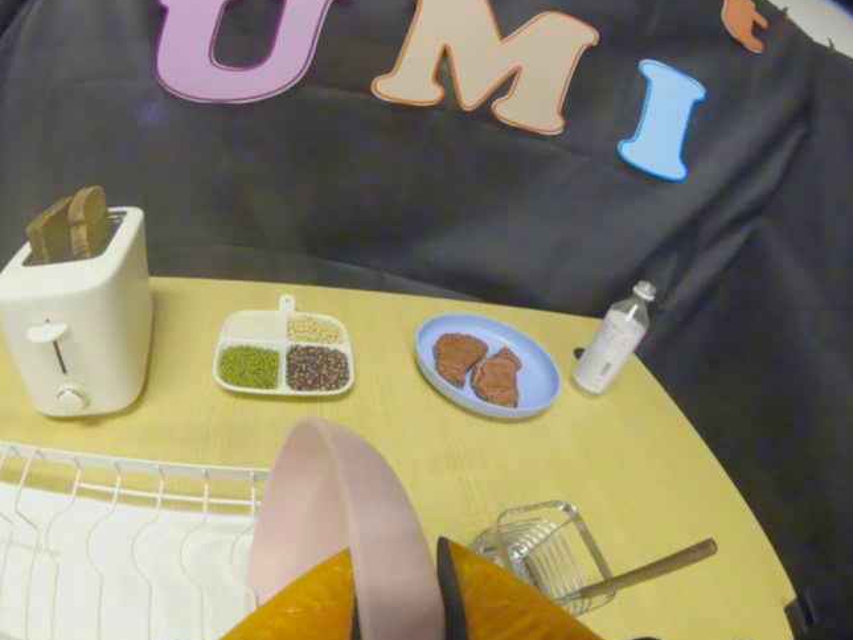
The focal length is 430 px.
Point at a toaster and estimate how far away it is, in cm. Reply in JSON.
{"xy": [76, 308], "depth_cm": 26.6}
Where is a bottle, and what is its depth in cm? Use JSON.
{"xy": [622, 328], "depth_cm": 55.0}
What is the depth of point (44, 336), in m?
0.253
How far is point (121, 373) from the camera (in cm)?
34.1
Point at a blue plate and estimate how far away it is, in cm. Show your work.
Location: (540, 378)
Opposite edges: (416, 343), (559, 391)
Size in the image = √((559 − 416)² + (391 − 343)²) = 151 px
Actual size ≈ 21.3 cm
Distance = focal length × actual size ÷ size in the image = 430 × 21.3 ÷ 151 = 60.7 cm
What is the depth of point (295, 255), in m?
0.785
